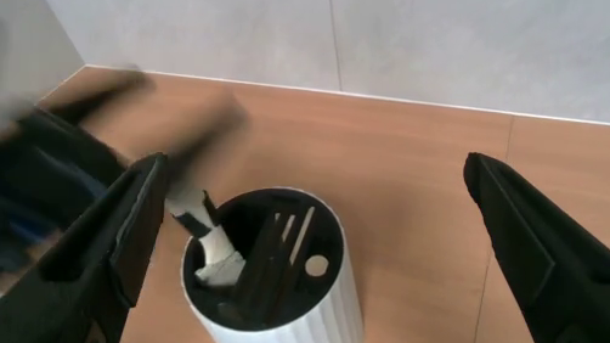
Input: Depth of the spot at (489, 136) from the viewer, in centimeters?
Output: About 68cm from the camera.
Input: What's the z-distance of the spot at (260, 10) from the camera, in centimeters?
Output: The spot at (260, 10) sits about 76cm away.
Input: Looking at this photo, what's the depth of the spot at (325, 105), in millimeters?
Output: About 827mm.
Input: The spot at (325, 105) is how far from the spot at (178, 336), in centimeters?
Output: Straight line: 52cm.
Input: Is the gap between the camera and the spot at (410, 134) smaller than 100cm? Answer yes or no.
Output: yes
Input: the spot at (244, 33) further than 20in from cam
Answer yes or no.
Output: yes
